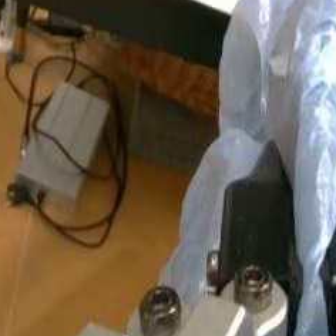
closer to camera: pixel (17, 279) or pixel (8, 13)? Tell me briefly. Pretty sure it's pixel (17, 279).
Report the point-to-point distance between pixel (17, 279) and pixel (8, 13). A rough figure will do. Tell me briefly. Estimated: 50 cm.
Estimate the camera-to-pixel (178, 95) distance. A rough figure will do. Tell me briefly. Roughly 117 cm.
